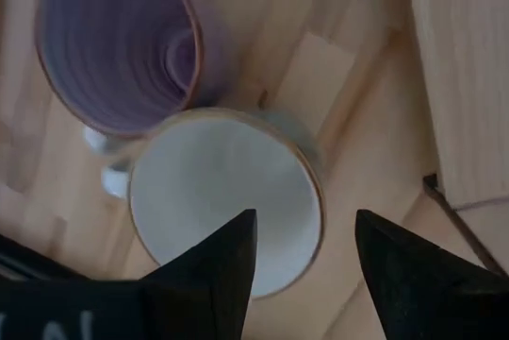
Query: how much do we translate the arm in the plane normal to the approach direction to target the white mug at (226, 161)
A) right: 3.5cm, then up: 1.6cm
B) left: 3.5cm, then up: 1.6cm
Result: B
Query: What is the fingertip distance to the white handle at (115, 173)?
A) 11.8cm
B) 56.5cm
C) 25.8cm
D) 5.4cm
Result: A
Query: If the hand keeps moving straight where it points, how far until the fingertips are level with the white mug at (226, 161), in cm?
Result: 2.8cm
